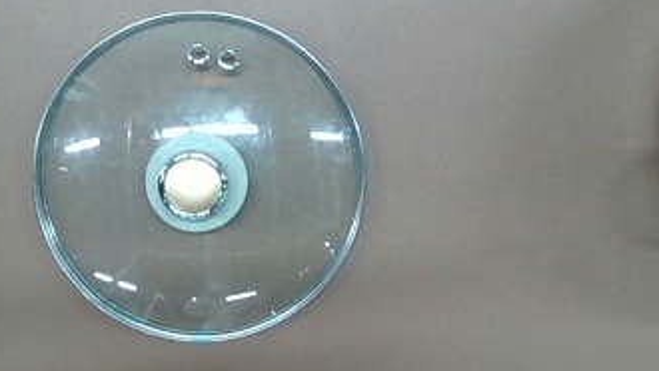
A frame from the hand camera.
the lid seen at (x=200, y=160) width: 23.8 cm.
depth reading for the lid seen at (x=200, y=160): 50.6 cm.
